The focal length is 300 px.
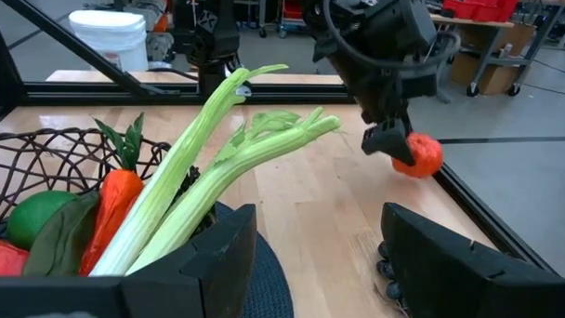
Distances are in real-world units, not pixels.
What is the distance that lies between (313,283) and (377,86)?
257mm

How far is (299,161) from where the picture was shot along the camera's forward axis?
0.502 m

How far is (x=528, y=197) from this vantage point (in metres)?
1.749

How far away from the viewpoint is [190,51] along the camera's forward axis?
0.590m

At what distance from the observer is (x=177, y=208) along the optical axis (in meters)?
0.240

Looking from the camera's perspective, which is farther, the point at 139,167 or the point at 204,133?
the point at 139,167

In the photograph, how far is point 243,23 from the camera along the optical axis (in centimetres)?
373.4

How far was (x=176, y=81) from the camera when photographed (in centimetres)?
68.7

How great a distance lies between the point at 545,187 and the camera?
1.850m

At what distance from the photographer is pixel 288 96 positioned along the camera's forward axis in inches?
26.12

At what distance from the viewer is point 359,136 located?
1.926ft

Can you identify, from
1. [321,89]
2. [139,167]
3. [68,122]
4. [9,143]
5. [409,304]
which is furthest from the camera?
[321,89]

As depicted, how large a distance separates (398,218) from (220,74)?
583 millimetres

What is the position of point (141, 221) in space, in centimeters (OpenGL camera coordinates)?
(-10.8, -4.8, -23.2)

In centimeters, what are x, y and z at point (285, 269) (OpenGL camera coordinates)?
(0.4, -12.3, -33.4)

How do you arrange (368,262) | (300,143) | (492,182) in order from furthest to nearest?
(492,182) > (368,262) > (300,143)

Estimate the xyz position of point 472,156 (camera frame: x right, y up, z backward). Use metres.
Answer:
(1.330, 0.017, -2.059)

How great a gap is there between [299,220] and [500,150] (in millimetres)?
2384

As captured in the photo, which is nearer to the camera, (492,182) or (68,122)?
(68,122)

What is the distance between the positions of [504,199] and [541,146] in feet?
3.156

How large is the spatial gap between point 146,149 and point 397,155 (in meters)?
0.391

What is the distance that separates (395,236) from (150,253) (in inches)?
7.75

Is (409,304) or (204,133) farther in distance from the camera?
(204,133)
